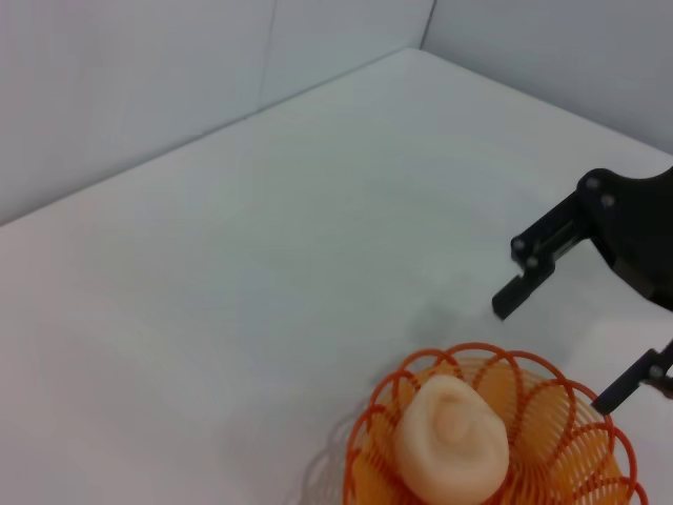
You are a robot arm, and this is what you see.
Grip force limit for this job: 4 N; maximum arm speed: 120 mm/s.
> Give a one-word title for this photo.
Basket
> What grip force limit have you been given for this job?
4 N
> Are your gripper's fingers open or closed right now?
They are open.
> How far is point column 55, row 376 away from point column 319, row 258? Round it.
Straight-line distance, point column 55, row 376 to point column 319, row 258: 20 cm.
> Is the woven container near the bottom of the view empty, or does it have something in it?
It has a pale, rounded object in it.
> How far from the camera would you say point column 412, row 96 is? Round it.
Measured from the camera, point column 412, row 96 is 75 cm away.
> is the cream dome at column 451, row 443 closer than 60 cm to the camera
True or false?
true
